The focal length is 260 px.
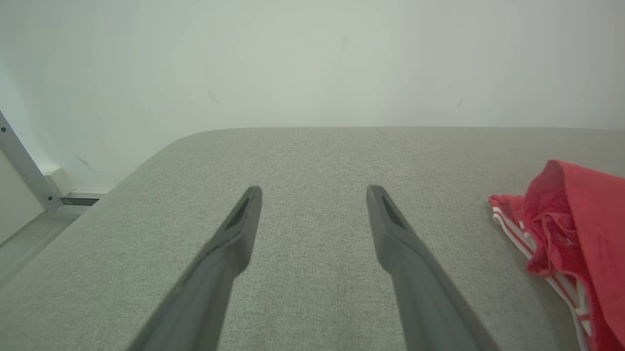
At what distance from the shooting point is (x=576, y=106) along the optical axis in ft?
1.942

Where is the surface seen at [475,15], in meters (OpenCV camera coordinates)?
(0.332, -0.326, 0.529)

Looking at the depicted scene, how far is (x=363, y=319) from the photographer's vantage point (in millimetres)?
183

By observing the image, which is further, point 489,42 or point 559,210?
point 489,42

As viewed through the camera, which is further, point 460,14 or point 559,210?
point 460,14

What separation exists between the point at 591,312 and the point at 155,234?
1.179 ft

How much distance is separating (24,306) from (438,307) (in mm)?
317

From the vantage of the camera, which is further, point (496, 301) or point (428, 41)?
point (428, 41)

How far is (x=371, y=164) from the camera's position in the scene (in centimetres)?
34.0

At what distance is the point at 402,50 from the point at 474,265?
50.8 centimetres

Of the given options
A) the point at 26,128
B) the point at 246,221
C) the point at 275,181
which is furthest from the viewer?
the point at 26,128

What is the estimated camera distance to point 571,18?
0.510 meters

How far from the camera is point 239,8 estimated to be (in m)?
0.560

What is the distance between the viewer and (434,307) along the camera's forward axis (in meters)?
0.062

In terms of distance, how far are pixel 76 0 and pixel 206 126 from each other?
0.395 m

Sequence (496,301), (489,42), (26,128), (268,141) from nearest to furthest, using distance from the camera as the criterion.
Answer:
(496,301) < (268,141) < (489,42) < (26,128)

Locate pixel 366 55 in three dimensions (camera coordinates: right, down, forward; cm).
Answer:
(11.9, -26.6, 58.5)

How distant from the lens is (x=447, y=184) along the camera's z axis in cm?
29.4

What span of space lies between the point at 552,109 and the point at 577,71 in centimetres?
8.9

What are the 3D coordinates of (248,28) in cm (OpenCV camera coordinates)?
(-14.1, -32.3, 57.6)

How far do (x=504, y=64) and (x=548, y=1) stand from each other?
131 millimetres

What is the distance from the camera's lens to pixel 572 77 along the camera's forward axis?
56.4 cm

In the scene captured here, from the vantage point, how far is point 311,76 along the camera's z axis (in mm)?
617
